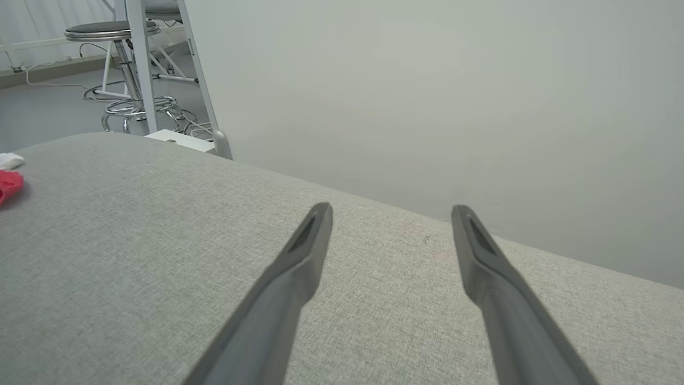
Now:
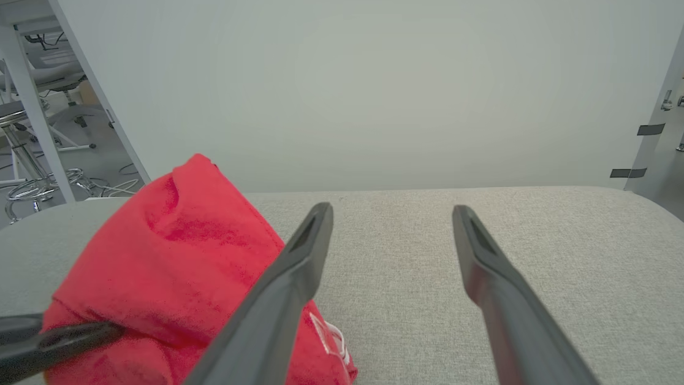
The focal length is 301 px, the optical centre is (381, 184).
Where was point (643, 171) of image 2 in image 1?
out of view
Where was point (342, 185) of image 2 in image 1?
[424, 196]
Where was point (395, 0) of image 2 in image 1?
out of view
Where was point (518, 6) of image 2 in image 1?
out of view
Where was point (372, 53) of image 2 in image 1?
[536, 15]
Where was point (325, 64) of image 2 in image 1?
[455, 22]
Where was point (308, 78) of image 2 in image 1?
[423, 39]
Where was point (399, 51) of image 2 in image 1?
[586, 18]
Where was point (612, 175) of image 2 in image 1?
out of view
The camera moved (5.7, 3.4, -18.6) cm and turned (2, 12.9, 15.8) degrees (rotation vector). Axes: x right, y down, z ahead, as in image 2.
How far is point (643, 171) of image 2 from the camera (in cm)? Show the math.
Match in image 1: out of view, so can't triangulate
Estimated depth ≈ 59.6 cm
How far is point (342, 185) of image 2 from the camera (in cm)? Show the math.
Match in image 1: (424, 196)
Lens distortion: small
Corrected for the turn = (424, 196) rotated by (-2, -12.9, -15.8) degrees = (360, 204)
Disparity in y = 204 - 185 = 19 px
Pixels from centre = 204 - 184 = 20 px
Depth = (focal length × move down - pixels from centre × move ahead) / disparity = (301 × 3.4 - 20 × (-18.6)) / 19 = (1023.4 - (-372)) / 19 = 1395.4 / 19 = 73.4 cm
